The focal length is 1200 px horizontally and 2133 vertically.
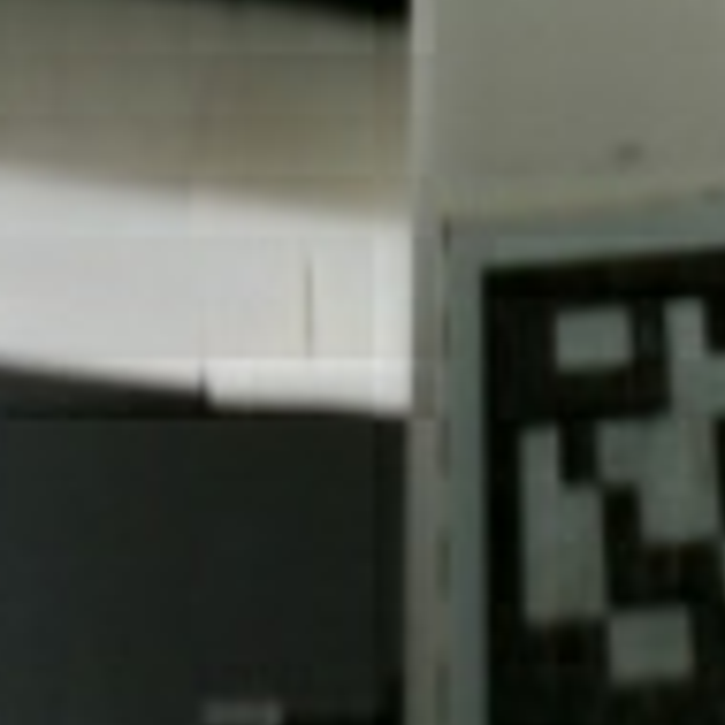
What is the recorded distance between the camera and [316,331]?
0.597 ft

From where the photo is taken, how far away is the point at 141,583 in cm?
24.9

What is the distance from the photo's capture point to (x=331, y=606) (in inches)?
9.64

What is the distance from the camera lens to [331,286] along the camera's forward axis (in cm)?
17.9

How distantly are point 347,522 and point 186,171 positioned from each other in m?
0.07

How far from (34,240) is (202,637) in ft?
0.27

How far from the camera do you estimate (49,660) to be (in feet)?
0.86

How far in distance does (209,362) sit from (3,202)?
31 mm

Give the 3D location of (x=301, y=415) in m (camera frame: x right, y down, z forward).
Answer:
(-0.011, 0.005, 0.227)

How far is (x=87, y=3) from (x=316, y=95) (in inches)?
1.47

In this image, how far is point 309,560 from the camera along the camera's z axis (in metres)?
0.24

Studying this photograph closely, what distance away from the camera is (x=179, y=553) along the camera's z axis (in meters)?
0.24

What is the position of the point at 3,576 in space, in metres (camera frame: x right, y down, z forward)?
(-0.068, 0.023, 0.254)

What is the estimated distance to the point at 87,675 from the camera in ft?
0.86

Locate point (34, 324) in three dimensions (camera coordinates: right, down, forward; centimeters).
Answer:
(-4.8, -0.4, 19.0)

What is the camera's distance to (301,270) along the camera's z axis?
0.18 m
